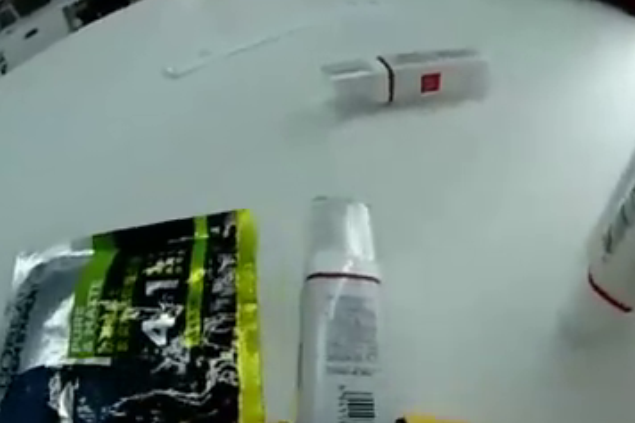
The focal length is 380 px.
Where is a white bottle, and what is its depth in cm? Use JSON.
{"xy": [345, 413], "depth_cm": 10.1}
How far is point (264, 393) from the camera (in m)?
0.133
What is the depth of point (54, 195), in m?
0.215
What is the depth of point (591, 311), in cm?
12.4
